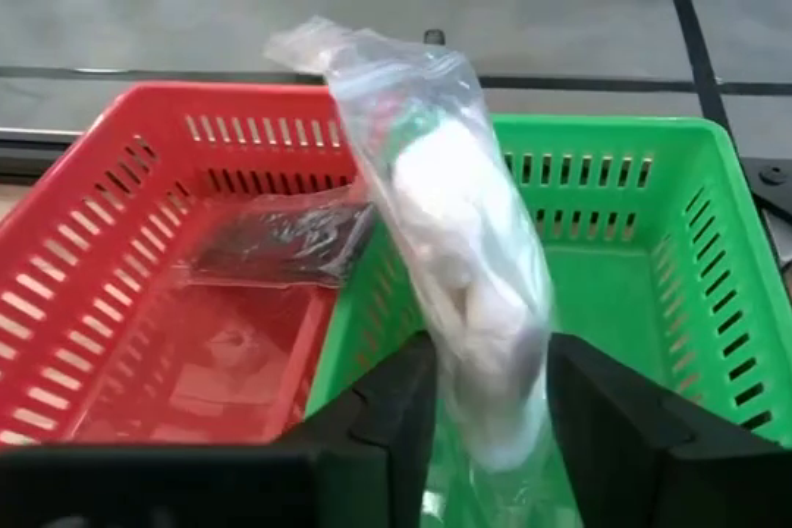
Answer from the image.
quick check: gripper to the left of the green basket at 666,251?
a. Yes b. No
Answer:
a. Yes
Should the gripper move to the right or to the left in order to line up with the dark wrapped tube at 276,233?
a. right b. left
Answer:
b. left
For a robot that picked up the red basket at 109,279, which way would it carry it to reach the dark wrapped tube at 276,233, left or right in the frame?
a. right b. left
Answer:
a. right
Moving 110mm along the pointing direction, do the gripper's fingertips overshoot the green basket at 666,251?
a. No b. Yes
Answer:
b. Yes
